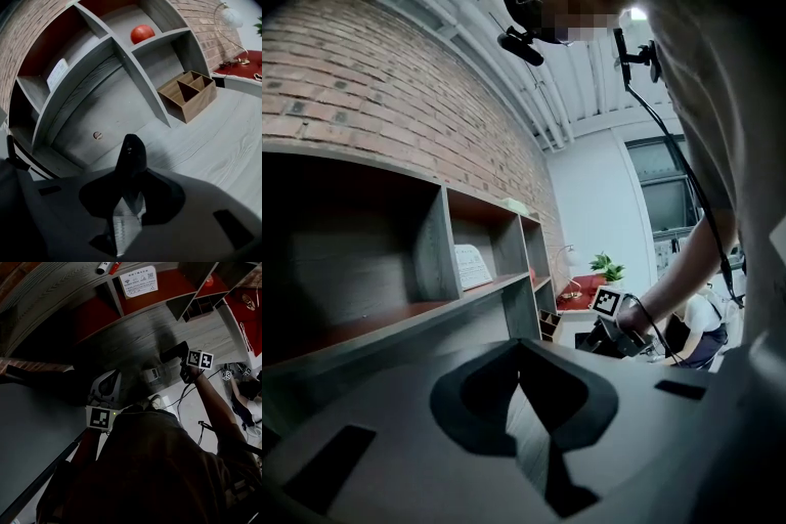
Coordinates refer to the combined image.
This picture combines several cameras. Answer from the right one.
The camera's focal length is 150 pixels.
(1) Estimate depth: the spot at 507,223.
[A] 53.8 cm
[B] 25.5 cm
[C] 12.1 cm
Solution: [A]
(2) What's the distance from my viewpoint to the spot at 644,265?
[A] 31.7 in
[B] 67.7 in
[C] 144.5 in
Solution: [B]
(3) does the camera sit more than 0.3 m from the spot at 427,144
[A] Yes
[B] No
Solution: [A]
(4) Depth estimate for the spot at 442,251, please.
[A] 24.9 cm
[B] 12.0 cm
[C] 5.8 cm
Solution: [A]
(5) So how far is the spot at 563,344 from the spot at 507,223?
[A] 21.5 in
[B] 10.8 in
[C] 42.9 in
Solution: [A]
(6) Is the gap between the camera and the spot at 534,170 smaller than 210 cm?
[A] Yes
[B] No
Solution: [A]
